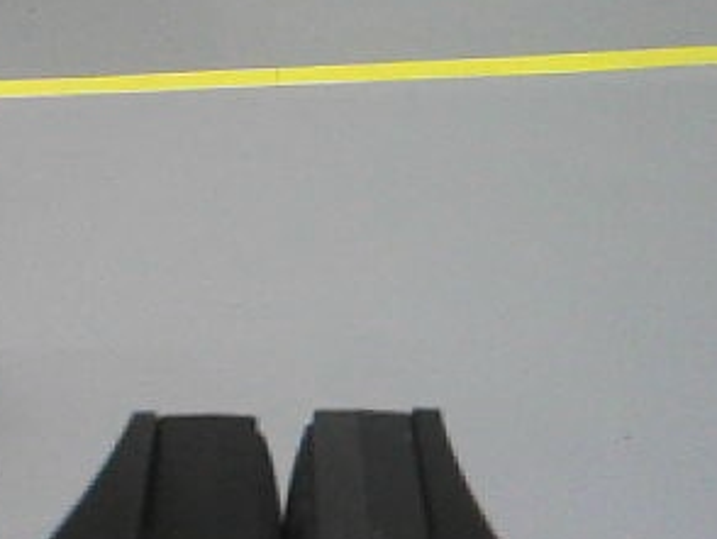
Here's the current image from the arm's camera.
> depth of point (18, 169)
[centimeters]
168.1 centimeters.
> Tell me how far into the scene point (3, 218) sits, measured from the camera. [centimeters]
159.4 centimeters.
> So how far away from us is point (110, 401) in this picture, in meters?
1.320 meters.
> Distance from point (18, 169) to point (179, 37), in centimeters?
40.7 centimeters.
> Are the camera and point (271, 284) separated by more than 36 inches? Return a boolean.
True
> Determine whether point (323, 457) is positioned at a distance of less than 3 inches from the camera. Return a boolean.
False
